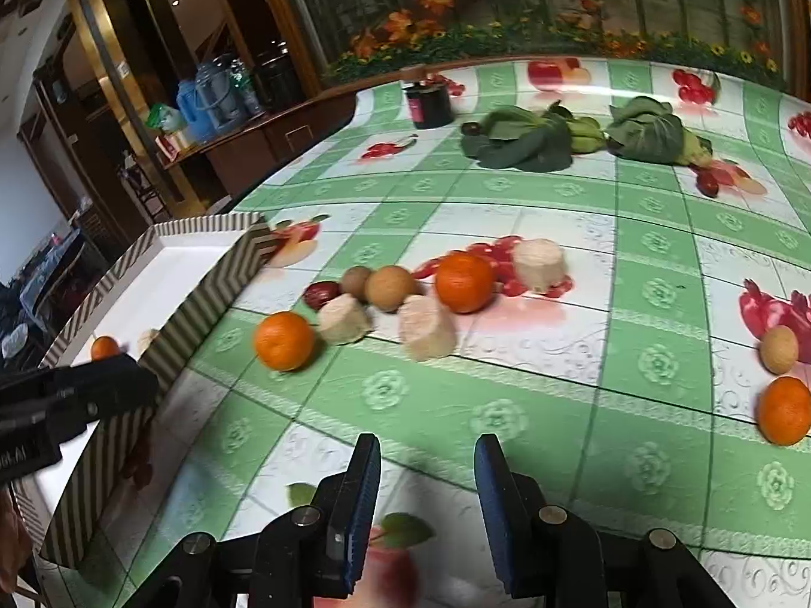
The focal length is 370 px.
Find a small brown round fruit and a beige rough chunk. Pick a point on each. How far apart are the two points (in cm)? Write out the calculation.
Small brown round fruit: at (389, 286), depth ≈ 19.7 cm
Beige rough chunk: at (539, 258), depth ≈ 18.4 cm
Difference across the image ≈ 8.1 cm
Depth difference = 19.7 - 18.4 = 1.3 cm
Total distance = √(difference across the image² + depth difference²) = √(8.1² + 1.3²) = 8.2 cm
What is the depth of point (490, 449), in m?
0.109
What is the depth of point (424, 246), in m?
0.247
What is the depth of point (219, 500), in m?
0.159
